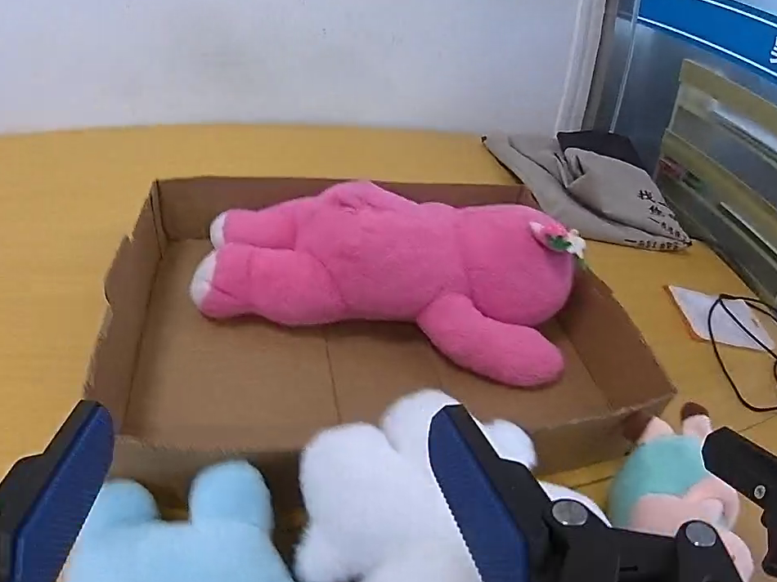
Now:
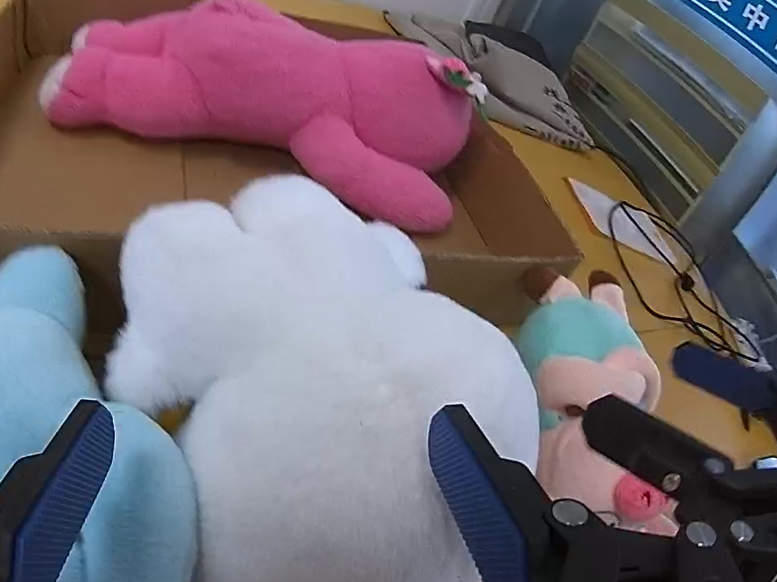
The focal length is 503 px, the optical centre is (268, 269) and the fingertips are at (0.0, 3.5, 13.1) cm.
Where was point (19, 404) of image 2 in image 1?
out of view
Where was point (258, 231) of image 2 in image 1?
[406, 449]
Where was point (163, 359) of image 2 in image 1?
[340, 552]
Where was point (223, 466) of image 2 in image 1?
out of view
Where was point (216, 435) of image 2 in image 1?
out of view
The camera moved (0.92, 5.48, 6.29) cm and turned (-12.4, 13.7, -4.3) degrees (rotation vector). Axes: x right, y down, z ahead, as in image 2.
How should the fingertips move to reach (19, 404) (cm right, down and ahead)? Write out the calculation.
In image 1: out of view, so can't triangulate
Depth ≈ 13.8 cm
Right of the camera ≈ -7.7 cm
Down from the camera ≈ 4.2 cm
From the fingertips = (right, down, depth) − fingertips = (-7.7, 4.2, 13.8) − (0.0, 3.5, 13.1) = (-7.7, 0.7, 0.7) cm
Between the fingers? no
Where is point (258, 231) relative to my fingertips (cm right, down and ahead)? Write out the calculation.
In image 1: (406, 449)
Lens distortion: too large to triangulate
Depth ≈ 19.4 cm
Right of the camera = (x − centre x) × depth / focal length = (258 − 268) × 19.4 / 503 = -0.4 cm
Down from the camera = (y − centre y) × depth / focal length = (231 − 269) × 19.4 / 503 = -1.5 cm
From the fingertips = (right, down, depth) − fingertips = (-0.4, -1.5, 19.4) − (0.0, 3.5, 13.1) = (-0.4, -5.0, 6.3) cm
Between the fingers? no
